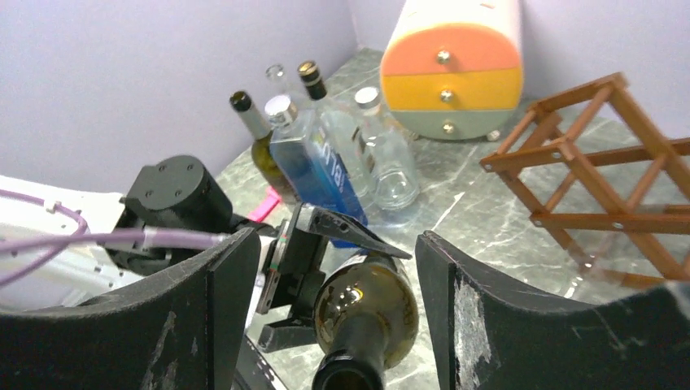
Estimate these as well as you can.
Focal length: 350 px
(1) The silver cap @ (281,110) and the bottle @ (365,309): which one is closer to the gripper's fingertips?
Solution: The bottle
(2) In the frame, which way do you look from the rack @ (547,148) to find the bottle: down or up?
Solution: Down
(3) With the gripper not moving, is it right or left that the rack @ (547,148) must go in the image to align with it?
Solution: Left
(4) If the gripper picked up the rack @ (547,148), would it bring it closer to the camera or farther from the camera to place it at the bottle?
Solution: Closer
